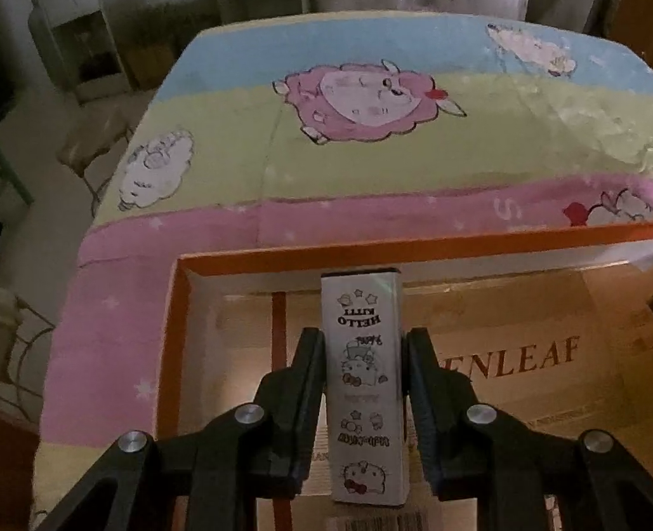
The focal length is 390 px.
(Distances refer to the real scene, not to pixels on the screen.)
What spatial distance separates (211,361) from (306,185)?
0.109 meters

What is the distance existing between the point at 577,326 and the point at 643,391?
4.9cm

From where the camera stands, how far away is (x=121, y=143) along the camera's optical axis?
1260 millimetres

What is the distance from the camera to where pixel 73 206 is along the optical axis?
3.772ft

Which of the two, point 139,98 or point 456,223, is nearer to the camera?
point 456,223

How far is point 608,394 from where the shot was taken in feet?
0.434

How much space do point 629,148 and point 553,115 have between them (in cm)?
6.9

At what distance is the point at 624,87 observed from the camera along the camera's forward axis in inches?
10.68

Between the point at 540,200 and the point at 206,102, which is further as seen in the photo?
the point at 206,102

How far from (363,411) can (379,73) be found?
25.7 centimetres

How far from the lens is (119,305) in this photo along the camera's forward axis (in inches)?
7.02

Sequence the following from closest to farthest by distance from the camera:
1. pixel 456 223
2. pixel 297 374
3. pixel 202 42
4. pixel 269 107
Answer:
pixel 297 374, pixel 456 223, pixel 269 107, pixel 202 42

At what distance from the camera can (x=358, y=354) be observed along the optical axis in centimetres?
11.7

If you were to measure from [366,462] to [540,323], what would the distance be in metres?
0.102

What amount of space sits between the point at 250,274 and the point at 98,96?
6.223ft

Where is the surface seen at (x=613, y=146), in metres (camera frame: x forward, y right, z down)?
(0.222, 0.212, -0.086)

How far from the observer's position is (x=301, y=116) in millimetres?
252

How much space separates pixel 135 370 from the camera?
159mm

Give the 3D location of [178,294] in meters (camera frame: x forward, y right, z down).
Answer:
(0.148, -0.060, 0.012)

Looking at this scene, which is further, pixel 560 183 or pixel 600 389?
pixel 560 183

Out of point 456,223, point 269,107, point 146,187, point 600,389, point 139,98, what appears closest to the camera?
point 600,389

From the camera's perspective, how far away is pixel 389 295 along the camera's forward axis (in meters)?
0.120

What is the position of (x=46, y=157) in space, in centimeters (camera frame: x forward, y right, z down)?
(132.5, -123.7, -43.2)
